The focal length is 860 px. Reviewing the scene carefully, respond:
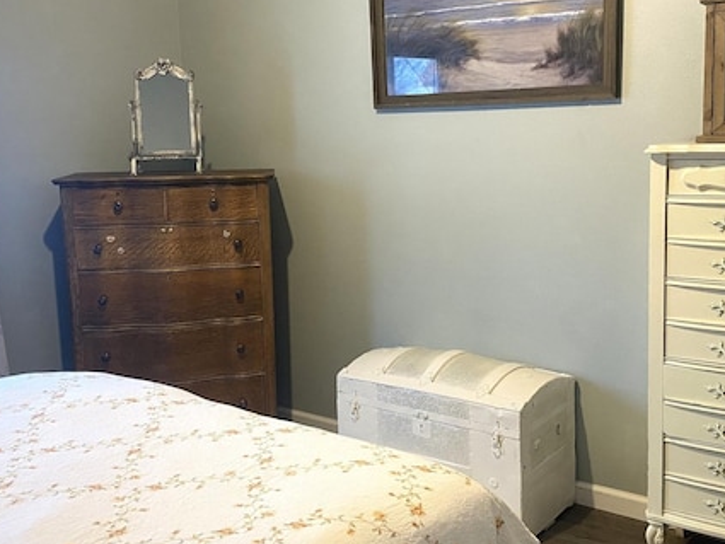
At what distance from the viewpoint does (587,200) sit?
285cm

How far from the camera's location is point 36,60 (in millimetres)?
3437

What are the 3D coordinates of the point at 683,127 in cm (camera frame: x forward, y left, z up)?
(263, -100, 45)

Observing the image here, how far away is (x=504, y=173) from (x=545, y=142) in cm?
19

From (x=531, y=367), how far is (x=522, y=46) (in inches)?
44.0

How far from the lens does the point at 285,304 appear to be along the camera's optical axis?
3.79m

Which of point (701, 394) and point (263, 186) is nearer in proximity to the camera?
point (701, 394)

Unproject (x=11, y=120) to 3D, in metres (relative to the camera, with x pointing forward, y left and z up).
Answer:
(3.38, 1.34, 0.58)

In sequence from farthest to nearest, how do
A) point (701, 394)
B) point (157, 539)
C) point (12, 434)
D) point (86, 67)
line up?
point (86, 67), point (701, 394), point (12, 434), point (157, 539)

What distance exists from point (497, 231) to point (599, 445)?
835mm

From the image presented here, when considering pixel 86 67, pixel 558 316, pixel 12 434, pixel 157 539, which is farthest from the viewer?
pixel 86 67

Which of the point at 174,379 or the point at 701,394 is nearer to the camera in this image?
the point at 701,394

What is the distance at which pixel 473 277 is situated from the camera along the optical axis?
3190 millimetres

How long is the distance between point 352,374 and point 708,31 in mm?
1703

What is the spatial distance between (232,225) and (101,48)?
1.03m

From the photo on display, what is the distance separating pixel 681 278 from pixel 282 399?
2081mm

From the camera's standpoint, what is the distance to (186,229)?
3.27m

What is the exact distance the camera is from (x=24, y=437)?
1834mm

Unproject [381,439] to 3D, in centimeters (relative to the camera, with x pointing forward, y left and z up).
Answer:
(314, -7, -61)

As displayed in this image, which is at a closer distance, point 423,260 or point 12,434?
point 12,434

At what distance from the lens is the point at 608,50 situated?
8.90 ft

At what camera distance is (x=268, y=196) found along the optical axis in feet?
11.4

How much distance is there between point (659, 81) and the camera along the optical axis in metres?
2.65
